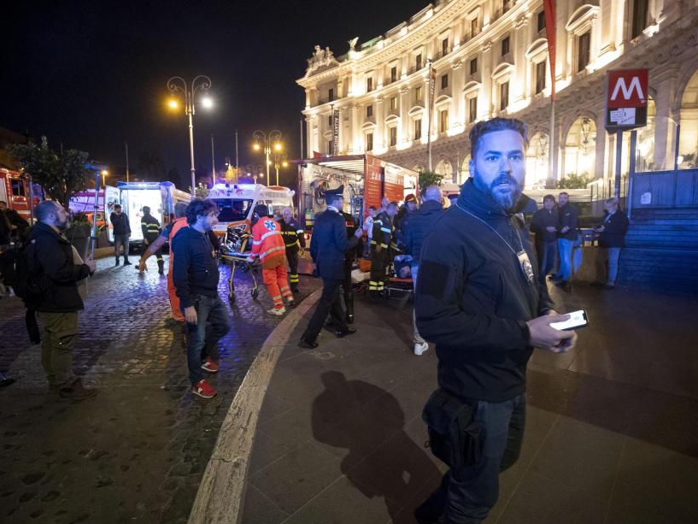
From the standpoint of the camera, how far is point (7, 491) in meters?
2.73

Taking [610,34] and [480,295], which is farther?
[610,34]

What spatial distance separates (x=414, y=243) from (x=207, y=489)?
3.83 m

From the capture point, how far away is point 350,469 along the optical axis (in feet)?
9.44

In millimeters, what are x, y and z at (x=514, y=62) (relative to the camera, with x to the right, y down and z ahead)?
(13913, -16710, 34302)

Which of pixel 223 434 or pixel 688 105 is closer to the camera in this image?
pixel 223 434

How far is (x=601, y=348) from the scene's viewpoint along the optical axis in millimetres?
5098

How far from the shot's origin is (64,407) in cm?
390

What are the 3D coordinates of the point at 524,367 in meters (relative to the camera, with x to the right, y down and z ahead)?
(0.75, 0.45, 1.77)

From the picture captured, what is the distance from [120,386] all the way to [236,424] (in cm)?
167

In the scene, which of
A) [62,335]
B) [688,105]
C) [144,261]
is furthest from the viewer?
[688,105]

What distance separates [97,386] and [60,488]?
173 cm

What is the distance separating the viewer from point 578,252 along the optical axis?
9433 millimetres

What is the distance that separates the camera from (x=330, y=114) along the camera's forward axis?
200 feet

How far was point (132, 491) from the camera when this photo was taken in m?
2.71

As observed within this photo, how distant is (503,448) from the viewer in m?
1.73

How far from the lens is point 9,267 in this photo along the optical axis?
12.7 ft

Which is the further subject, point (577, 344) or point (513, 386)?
point (577, 344)

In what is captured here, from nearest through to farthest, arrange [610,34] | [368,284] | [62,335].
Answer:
[62,335] → [368,284] → [610,34]

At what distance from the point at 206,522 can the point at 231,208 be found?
14157 millimetres

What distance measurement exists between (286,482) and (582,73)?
30010 millimetres

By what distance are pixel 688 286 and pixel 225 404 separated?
8.93m

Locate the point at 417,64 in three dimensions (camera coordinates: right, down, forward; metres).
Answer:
(8.21, -23.67, 49.17)
